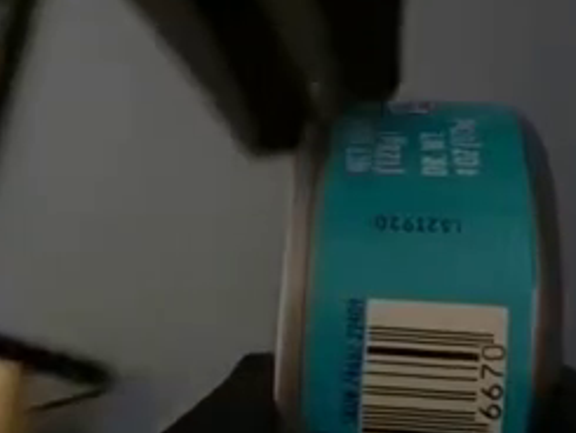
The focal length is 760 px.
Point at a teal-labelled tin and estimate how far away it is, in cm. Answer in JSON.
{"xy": [419, 307], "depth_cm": 8.5}
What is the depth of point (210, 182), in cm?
32.7
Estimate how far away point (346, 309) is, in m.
0.086
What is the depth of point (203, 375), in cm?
28.3
